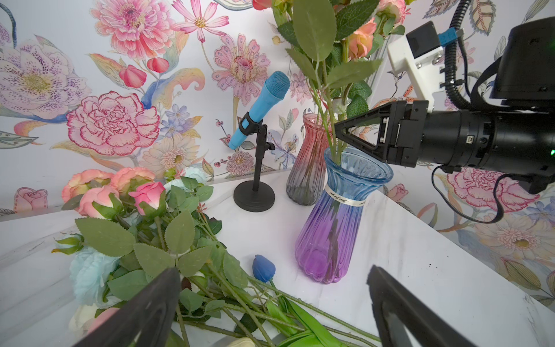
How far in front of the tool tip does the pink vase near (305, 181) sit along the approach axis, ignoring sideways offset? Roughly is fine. Approximately 380 millimeters.
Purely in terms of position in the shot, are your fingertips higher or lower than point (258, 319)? Higher.
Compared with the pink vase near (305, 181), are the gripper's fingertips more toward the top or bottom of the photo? Bottom.
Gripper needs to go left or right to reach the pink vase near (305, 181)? Right.
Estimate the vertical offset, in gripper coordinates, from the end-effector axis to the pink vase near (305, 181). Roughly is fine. Down by 169 millimeters.
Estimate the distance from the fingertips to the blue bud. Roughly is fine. Approximately 256 millimeters.
